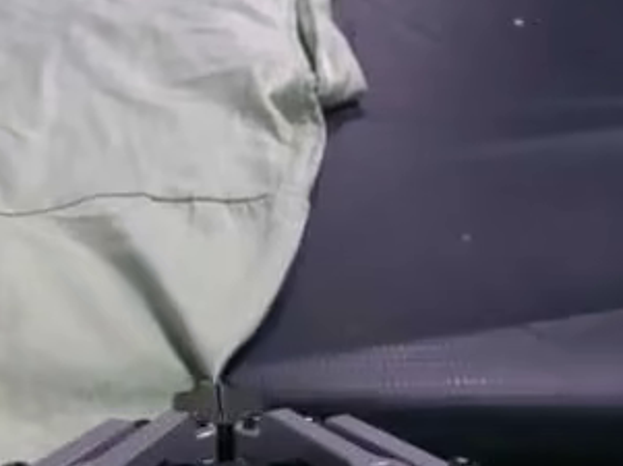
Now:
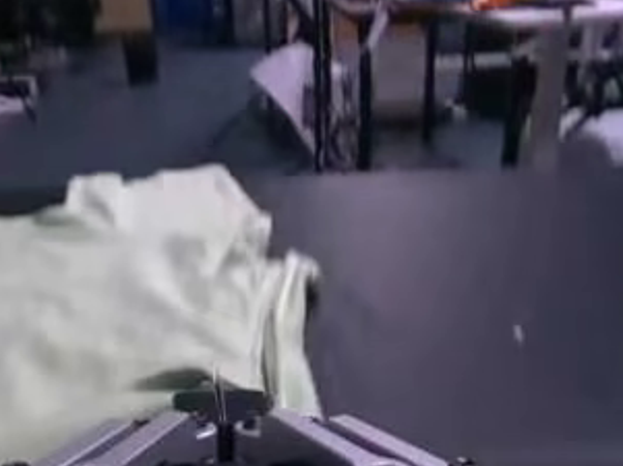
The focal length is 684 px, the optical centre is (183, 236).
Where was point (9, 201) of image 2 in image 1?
out of view
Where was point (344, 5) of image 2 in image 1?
out of view
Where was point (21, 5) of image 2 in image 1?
out of view
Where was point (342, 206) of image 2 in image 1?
out of view
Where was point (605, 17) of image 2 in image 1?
out of view
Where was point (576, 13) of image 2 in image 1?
out of view
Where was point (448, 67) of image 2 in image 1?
out of view
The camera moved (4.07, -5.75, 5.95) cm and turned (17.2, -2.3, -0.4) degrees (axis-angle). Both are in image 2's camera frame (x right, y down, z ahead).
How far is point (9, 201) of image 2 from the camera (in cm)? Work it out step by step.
Same point in image 1: out of view, so can't triangulate
Depth ≈ 67.4 cm
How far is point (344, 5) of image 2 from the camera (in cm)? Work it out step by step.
Same point in image 1: out of view, so can't triangulate
Depth ≈ 225.9 cm
